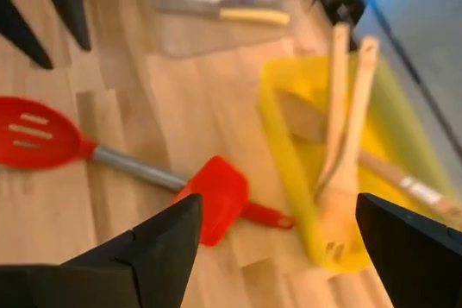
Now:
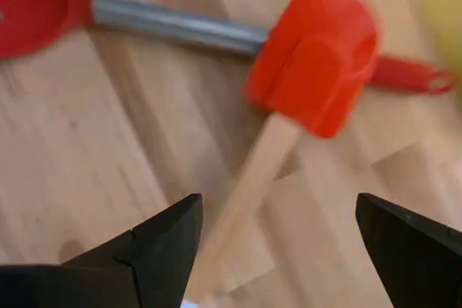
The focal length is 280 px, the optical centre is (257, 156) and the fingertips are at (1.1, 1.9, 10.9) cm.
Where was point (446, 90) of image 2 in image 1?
[289, 228]
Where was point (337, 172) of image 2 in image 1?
[217, 270]
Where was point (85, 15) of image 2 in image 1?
[88, 155]
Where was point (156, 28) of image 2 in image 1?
[126, 168]
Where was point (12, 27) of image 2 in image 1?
[43, 154]
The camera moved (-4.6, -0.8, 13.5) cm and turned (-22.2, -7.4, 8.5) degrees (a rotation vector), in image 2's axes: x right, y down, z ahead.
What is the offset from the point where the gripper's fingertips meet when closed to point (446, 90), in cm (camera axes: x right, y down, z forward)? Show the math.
Same point in image 1: (289, 228)
Lens distortion: small
Corrected for the turn = (289, 228) rotated by (22.2, 7.4, -8.5) degrees = (328, 110)
Disparity in x = 328 - 446 = -118 px
Pixels from centre = 328 - 257 = 71 px
Depth = (focal length · move right - pixels from centre · move ahead) / disparity = (280 · (-4.6) - 71 · 13.5) / (-118) = (-1288 - 958.5) / (-118) = -2246.5 / (-118) = 19.0 cm
Right of the camera = (x - centre x) · depth / focal length = (446 - 257) · 19.0 / 280 = 12.8 cm
Down from the camera = (y - centre y) · depth / focal length = (90 - 156) · 19.0 / 280 = -4.5 cm
From the fingertips = (right, down, depth) - fingertips = (12.8, -4.5, 19.0) - (1.1, 1.9, 10.9) = (11.7, -6.4, 8.1) cm
If I closed now, would that point be between the fingertips? no
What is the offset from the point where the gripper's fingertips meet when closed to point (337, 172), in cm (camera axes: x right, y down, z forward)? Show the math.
Same point in image 1: (217, 270)
Lens distortion: small
Corrected for the turn = (217, 270) rotated by (22.2, 7.4, -8.5) degrees = (263, 157)
Disparity in x = 263 - 337 = -74 px
Pixels from centre = 263 - 257 = 6 px
Depth = (focal length · move right - pixels from centre · move ahead) / disparity = (280 · (-4.6) - 6 · 13.5) / (-74) = (-1288 - 81) / (-74) = -1369 / (-74) = 18.5 cm
Right of the camera = (x - centre x) · depth / focal length = (337 - 257) · 18.5 / 280 = 5.3 cm
Down from the camera = (y - centre y) · depth / focal length = (172 - 156) · 18.5 / 280 = 1.1 cm
From the fingertips = (right, down, depth) - fingertips = (5.3, 1.1, 18.5) - (1.1, 1.9, 10.9) = (4.2, -0.8, 7.6) cm
If I closed now, would that point be between the fingertips? no
